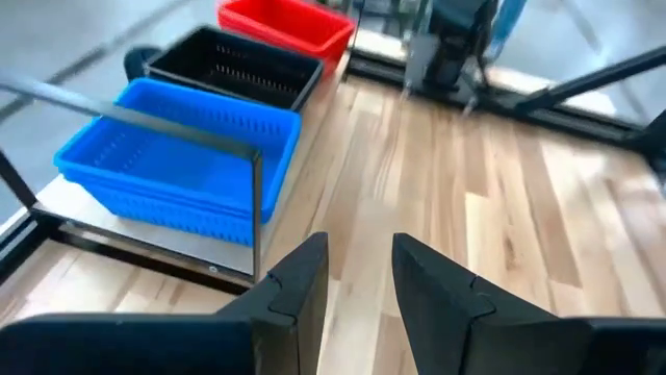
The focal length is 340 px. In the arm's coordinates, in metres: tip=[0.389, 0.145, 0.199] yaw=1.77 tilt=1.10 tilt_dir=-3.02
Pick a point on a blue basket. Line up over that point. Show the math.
Blue basket: at (174, 194)
Going straight down, the gripper lands: below the image
Error right in the image ≈ -0.114 m
Error up in the image ≈ 0.103 m
Image right, in the arm's axes = (cos(yaw), sin(yaw)) = (cos(1.77), sin(1.77)) = (-0.198, 0.980)
Image up, in the arm's axes = (-sin(yaw), cos(yaw)) = (-0.980, -0.198)
Move = error right × image right + error up × image up = -0.114 × (-0.198, 0.980) + 0.103 × (-0.980, -0.198) = (-0.078, -0.132) m
Goal = tip + move = (0.389, 0.145) + (-0.078, -0.132) = (0.311, 0.013) m
Distance to move = √((-0.078)² + (-0.132)²) = 0.153 m
Lined up already (within 0.02 m)? 0.153 ≥ 0.02, so no
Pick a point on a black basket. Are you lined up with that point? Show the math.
Black basket: at (225, 64)
Going straight down, the gripper lands: below the image
Error right in the image ≈ -0.132 m
Error up in the image ≈ 0.345 m
Image right, in the arm's axes = (cos(yaw), sin(yaw)) = (cos(1.77), sin(1.77)) = (-0.198, 0.980)
Image up, in the arm's axes = (-sin(yaw), cos(yaw)) = (-0.980, -0.198)
Move = error right × image right + error up × image up = -0.132 × (-0.198, 0.980) + 0.345 × (-0.980, -0.198) = (-0.312, -0.198) m
Goal = tip + move = (0.389, 0.145) + (-0.312, -0.198) = (0.077, -0.053) m
Distance to move = √((-0.312)² + (-0.198)²) = 0.370 m
Lined up (within 0.02 m)? 0.370 ≥ 0.02, so no
